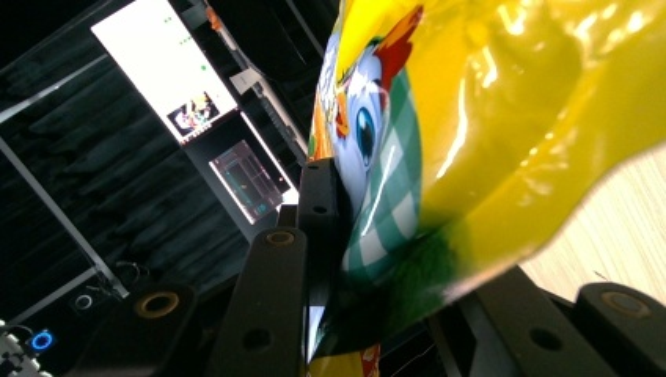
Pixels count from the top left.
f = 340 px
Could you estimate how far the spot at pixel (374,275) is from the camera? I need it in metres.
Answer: 0.073
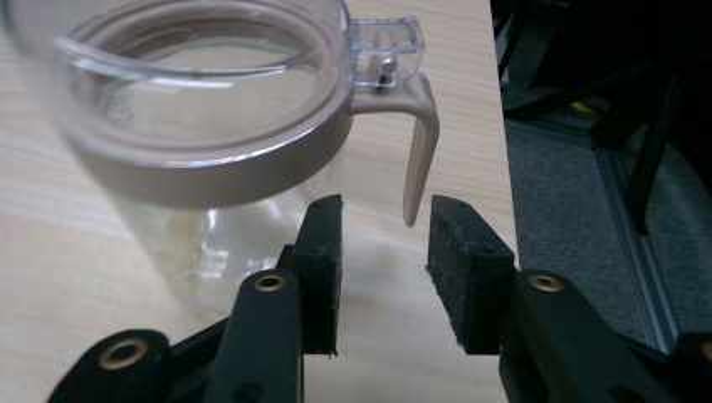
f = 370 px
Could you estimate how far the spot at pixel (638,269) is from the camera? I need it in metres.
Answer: 0.976
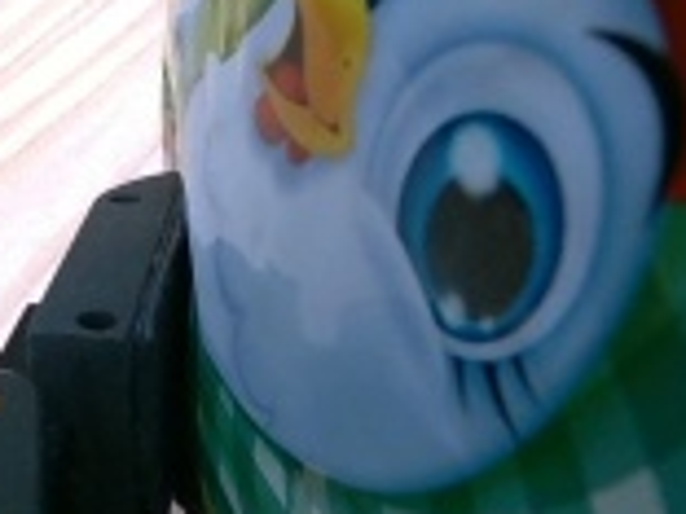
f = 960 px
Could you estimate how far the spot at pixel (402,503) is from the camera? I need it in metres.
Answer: 0.066
